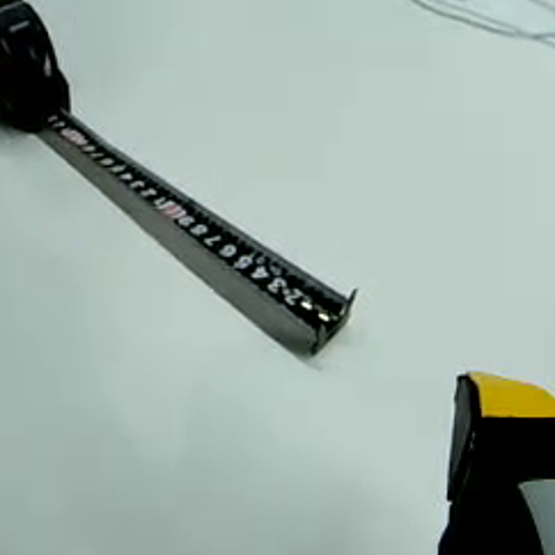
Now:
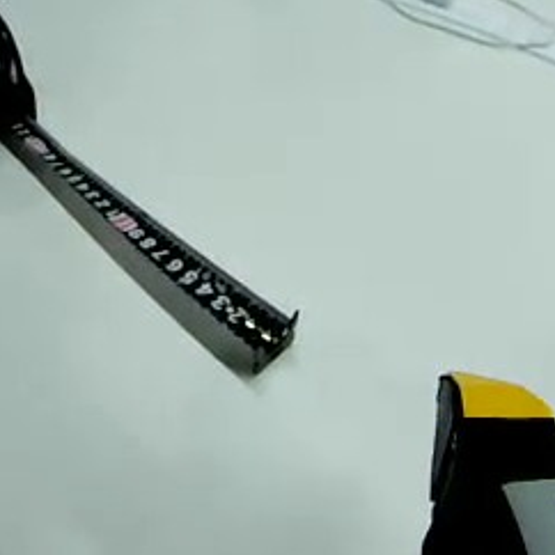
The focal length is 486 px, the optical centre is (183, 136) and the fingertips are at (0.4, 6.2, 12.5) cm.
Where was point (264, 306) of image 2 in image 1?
[321, 287]
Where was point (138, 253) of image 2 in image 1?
[190, 239]
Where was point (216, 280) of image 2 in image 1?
[271, 264]
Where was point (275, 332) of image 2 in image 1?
[333, 311]
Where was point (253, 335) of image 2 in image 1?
[311, 315]
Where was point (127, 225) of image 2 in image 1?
[176, 213]
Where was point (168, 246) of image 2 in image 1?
[219, 232]
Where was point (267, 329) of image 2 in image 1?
[324, 308]
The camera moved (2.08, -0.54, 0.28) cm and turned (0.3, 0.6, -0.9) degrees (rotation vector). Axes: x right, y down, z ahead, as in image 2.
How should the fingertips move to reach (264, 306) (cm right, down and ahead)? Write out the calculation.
In image 1: (321, 287)
Lens distortion: too large to triangulate
Estimated depth ≈ 19.3 cm
Right of the camera ≈ 3.4 cm
Down from the camera ≈ 7.1 cm
Offset = (right, down, depth) − fingertips = (3.4, 7.1, 19.3) − (0.4, 6.2, 12.5) = (3.0, 0.9, 6.8) cm
If I closed now, would that point be between the fingertips? no
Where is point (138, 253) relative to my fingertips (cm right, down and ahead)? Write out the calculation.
In image 1: (190, 239)
Lens distortion: small
Corrected for the turn = (190, 239) rotated by (-0.3, -0.6, 0.9) degrees = (183, 242)
Disparity in x = 183 − 138 = 45 px
Pixels from centre = 183 − 183 = 0 px
Depth = (focal length × move right − pixels from centre × move ahead) / disparity = (486 × 2.08 − 0 × 0.28) / 45 = (1010.88 − 0) / 45 = 1010.88 / 45 = 22.5 cm
Right of the camera = (x − centre x) × depth / focal length = (138 − 183) × 22.5 / 486 = -2.1 cm
Down from the camera = (y − centre y) × depth / focal length = (253 − 136) × 22.5 / 486 = 5.4 cm
Offset = (right, down, depth) − fingertips = (-2.1, 5.4, 22.5) − (0.4, 6.2, 12.5) = (-2.5, -0.8, 10.0) cm
If I closed now, would that point be between the fingertips? no
